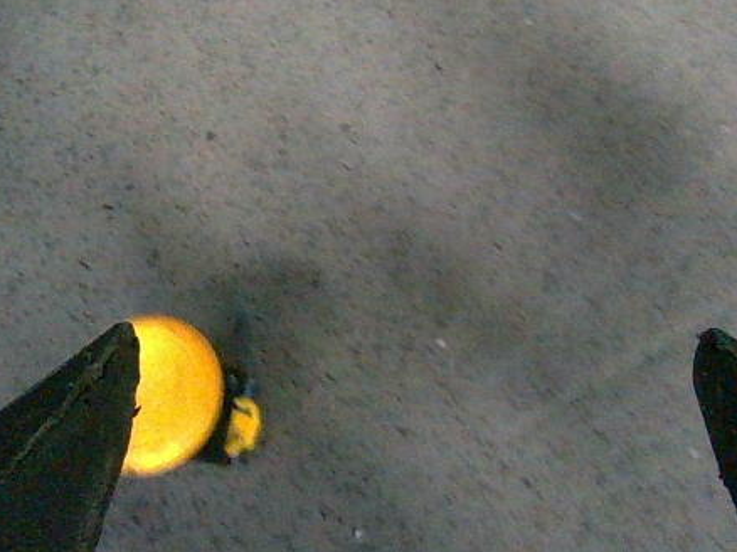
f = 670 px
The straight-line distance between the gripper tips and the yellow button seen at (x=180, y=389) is 3.6 inches.
